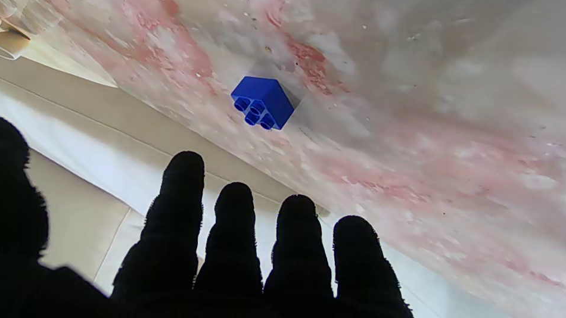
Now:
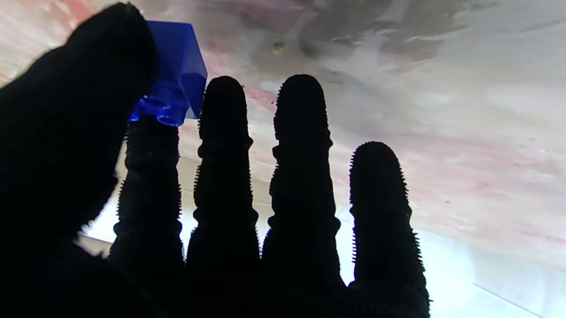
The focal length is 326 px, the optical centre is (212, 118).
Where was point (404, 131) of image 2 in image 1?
[424, 109]
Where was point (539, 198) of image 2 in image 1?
[534, 211]
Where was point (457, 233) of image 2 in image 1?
[442, 264]
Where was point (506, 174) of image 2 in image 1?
[509, 175]
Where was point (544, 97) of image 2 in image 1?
[563, 73]
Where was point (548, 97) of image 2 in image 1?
out of view
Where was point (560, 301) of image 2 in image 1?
out of view
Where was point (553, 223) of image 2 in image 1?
[541, 252]
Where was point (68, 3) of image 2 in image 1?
out of view
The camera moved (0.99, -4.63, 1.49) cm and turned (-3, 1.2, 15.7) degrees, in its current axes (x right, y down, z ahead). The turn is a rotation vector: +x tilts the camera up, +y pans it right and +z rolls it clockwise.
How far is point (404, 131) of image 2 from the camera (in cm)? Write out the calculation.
Same point in image 1: (424, 109)
Lens distortion: small
With the camera's turn undone = (424, 109) rotated by (3, -1.2, -15.7) degrees = (403, 36)
Disparity in y = 36 - 131 = -95 px
Pixels from centre = 36 - 118 = -82 px
Depth = (focal length * move down - pixels from centre * move ahead) / disparity = (326 * (-4.63) - (-82) * 1.49) / (-95) = (-1509.38 - (-122.18)) / (-95) = -1387.2 / (-95) = 14.6 cm
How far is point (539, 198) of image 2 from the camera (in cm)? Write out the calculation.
Same point in image 1: (534, 211)
Lens distortion: too large to triangulate
Depth: about 15.8 cm
